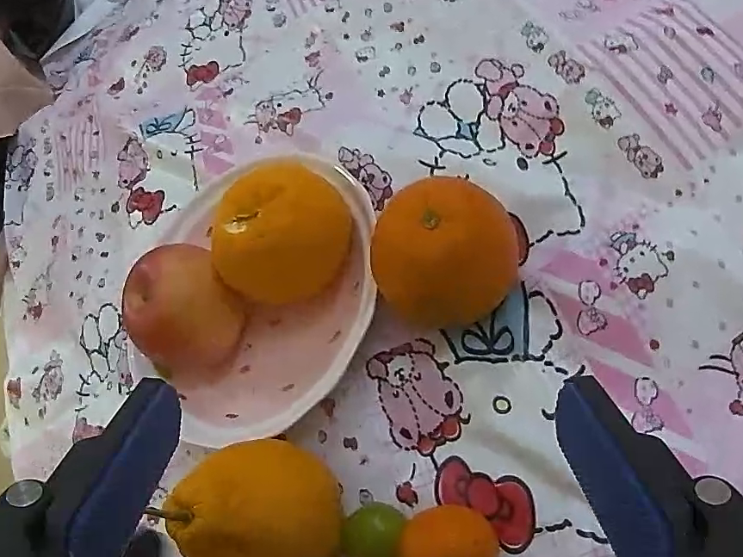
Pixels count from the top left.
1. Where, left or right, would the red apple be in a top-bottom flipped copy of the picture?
left
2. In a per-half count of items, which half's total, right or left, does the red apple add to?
left
